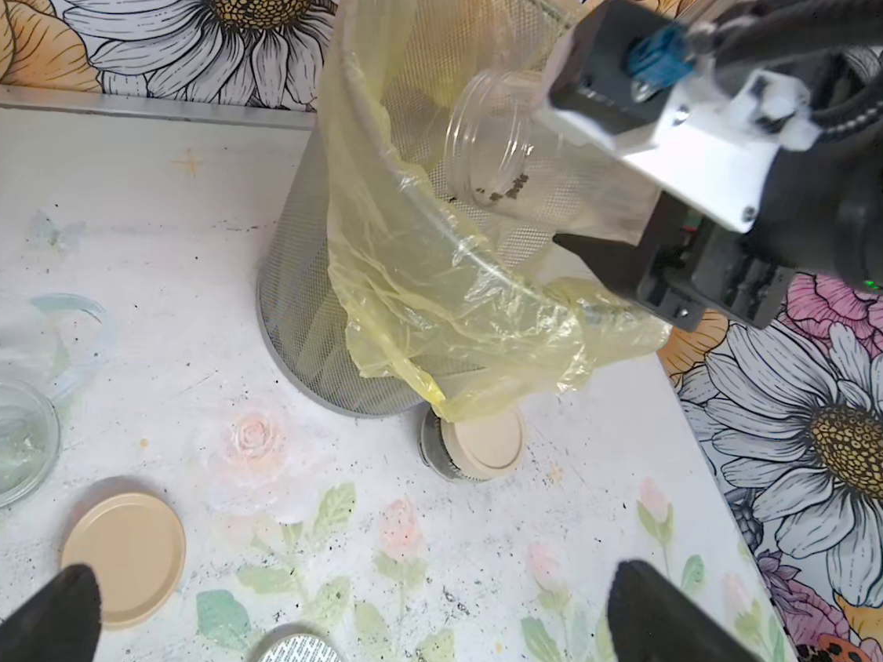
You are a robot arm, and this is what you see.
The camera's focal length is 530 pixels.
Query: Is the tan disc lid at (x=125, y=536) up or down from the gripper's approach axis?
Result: down
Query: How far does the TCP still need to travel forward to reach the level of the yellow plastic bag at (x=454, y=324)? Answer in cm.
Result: 16.2 centimetres
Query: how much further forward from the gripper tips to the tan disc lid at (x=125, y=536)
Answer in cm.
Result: 19.6 centimetres
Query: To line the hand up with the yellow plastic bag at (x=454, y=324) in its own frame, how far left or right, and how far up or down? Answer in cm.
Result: 4.5 centimetres to the right; 3.8 centimetres down
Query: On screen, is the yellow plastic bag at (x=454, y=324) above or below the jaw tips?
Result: above
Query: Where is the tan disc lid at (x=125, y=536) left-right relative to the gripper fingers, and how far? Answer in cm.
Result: 16.6 centimetres to the left
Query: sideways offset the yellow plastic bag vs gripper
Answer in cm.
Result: 4.5 centimetres to the right
